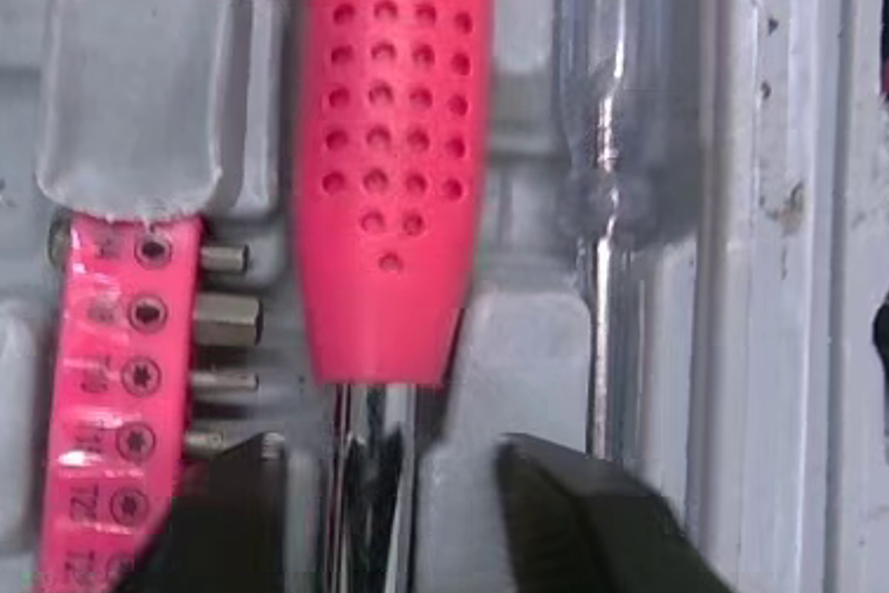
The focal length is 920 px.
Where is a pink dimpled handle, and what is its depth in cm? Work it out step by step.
Position in the image: (393, 125)
Opposite edges: (304, 95), (487, 105)
Apparent size = √((487 − 304)² + (105 − 95)²) = 183 px
Physical size ≈ 2.1 cm
Distance from the camera = focal length × physical size / apparent size = 920 × 2.1 / 183 = 10.6 cm
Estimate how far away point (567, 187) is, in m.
0.115
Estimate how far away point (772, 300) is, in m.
0.105
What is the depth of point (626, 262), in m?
0.111
